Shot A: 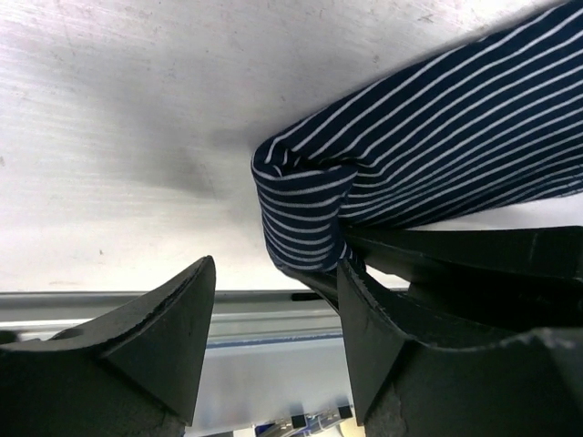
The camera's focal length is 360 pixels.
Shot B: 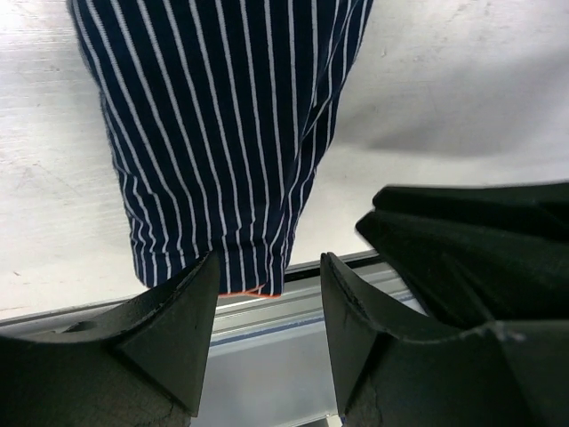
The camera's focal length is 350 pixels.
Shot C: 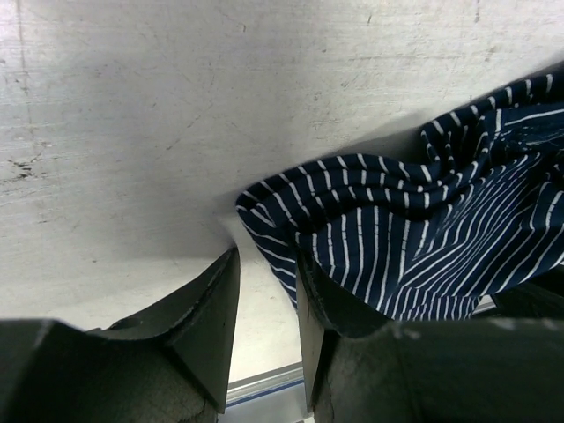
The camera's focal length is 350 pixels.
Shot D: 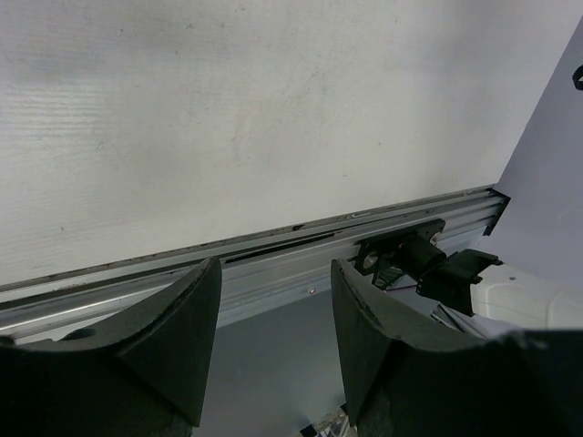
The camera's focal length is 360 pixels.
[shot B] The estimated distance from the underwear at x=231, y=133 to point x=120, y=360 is 89 mm.
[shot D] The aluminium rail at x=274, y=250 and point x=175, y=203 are 152 mm apart.
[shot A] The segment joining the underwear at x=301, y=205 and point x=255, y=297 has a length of 153 mm.
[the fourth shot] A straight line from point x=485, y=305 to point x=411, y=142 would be 225 mm long.
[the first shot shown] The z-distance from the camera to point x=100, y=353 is 60 mm.
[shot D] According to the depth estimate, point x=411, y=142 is 461 mm from the camera.
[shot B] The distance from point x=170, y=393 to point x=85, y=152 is 105 mm.
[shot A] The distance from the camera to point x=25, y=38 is 100 mm.
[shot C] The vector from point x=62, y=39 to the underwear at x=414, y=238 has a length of 124 mm.
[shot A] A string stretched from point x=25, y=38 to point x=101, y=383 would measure 98 mm.
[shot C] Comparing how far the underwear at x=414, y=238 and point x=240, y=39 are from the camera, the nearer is point x=240, y=39.
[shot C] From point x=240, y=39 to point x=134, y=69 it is 25 mm.
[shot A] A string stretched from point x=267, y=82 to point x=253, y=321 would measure 223 mm.
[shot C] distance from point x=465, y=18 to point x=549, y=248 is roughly 133 mm
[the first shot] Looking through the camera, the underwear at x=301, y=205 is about 148 mm away.
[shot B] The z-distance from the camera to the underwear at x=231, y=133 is 129 mm.
